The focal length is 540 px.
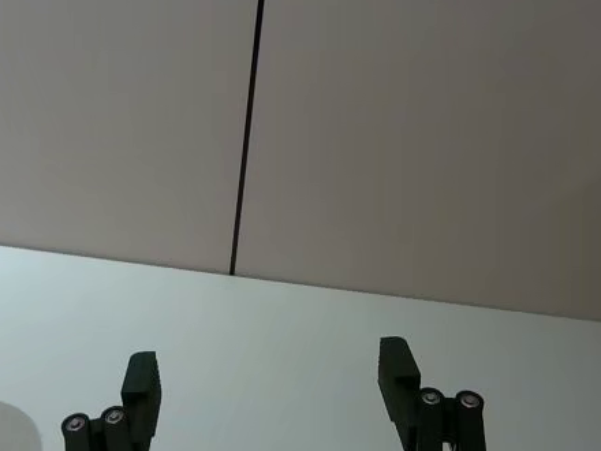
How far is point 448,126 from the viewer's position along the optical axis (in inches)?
15.69

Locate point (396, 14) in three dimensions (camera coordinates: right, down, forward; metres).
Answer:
(0.063, -0.138, 0.352)

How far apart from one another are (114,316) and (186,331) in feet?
0.195

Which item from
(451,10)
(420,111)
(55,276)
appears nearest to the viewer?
(451,10)

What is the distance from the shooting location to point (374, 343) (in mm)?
447

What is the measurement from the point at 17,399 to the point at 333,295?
264mm

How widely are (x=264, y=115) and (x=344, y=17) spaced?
90 millimetres

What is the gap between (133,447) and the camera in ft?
0.456

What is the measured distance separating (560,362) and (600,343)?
0.175ft

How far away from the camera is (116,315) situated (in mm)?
421

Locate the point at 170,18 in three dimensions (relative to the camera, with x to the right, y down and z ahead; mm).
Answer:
(-89, -141, 355)

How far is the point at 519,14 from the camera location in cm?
34.9

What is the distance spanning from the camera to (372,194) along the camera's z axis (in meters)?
0.436

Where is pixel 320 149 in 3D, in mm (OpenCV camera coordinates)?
(15, -58, 413)

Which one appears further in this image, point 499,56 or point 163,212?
point 163,212

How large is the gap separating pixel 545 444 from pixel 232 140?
0.315 metres

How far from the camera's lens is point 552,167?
41.6 centimetres

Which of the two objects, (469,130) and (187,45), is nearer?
(187,45)

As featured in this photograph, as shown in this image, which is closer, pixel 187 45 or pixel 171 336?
pixel 187 45

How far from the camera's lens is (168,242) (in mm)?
466

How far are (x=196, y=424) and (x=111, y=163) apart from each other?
8.26 inches

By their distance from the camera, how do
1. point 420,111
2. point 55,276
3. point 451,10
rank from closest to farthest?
point 451,10 < point 420,111 < point 55,276

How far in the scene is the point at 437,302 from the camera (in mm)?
501
